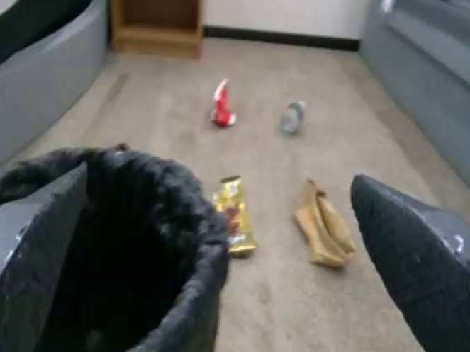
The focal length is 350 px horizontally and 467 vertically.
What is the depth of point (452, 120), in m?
1.02
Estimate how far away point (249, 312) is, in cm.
63.7
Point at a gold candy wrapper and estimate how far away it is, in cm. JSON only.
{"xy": [231, 198], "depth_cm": 84.9}
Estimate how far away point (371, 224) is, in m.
0.12
